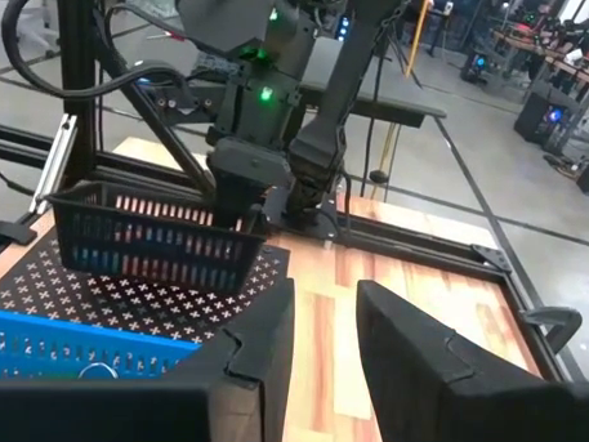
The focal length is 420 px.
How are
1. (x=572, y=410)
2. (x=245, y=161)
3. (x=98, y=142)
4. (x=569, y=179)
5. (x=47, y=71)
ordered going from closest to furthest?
1. (x=572, y=410)
2. (x=245, y=161)
3. (x=98, y=142)
4. (x=47, y=71)
5. (x=569, y=179)

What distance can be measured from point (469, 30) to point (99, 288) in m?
6.618

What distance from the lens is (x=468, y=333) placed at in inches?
23.75

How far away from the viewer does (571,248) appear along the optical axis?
317.6 centimetres

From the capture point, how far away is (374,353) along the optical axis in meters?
0.089

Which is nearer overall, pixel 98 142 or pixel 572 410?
pixel 572 410

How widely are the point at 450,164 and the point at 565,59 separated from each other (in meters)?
2.186

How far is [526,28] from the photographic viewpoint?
521.3 cm

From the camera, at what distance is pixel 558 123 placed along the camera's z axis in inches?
192.93

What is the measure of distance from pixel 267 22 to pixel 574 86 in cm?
571.9

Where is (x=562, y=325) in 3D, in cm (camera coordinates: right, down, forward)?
(41.3, 16.1, 63.7)

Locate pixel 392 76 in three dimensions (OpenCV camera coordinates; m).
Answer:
(0.299, -0.441, 1.275)

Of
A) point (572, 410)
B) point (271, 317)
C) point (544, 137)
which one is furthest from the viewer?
point (544, 137)

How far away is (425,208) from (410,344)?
3.183 m

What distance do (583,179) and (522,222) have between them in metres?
1.558

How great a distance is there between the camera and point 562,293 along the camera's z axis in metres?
2.620

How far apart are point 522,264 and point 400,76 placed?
203.8 centimetres

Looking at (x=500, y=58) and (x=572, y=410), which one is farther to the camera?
(x=500, y=58)

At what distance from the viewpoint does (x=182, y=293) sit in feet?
1.626

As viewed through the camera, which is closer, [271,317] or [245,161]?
[271,317]

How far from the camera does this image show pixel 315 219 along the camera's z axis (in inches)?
27.51

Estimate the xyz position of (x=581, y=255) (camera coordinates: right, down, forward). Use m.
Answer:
(2.153, 0.261, 3.098)

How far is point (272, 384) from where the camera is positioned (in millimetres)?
66
